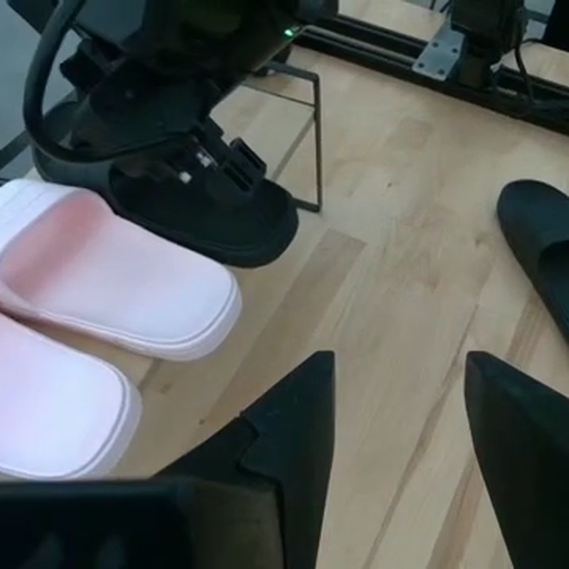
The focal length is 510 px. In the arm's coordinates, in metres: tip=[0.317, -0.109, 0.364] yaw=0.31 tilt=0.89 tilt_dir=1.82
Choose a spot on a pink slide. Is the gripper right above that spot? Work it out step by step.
Pink slide: pixel (30, 242)
Where the gripper would land: (339, 540)
Gap right in the image ≈ -0.213 m
Gap up in the image ≈ 0.157 m
Image right, in the arm's axes = (cos(yaw), sin(yaw)) = (cos(0.31), sin(0.31)) = (0.952, 0.305)
Image up, in the arm's axes = (-sin(yaw), cos(yaw)) = (-0.305, 0.952)
Move = gap right · image right + gap up · image up = -0.213 · (0.952, 0.305) + 0.157 · (-0.305, 0.952) = (-0.251, 0.084) m
Goal = tip + move = (0.317, -0.109) + (-0.251, 0.084) = (0.066, -0.025) m
Length of the move = √((-0.251)² + 0.084²) = 0.265 m
Lined up (within 0.02 m)? 0.265 ≥ 0.02, so no
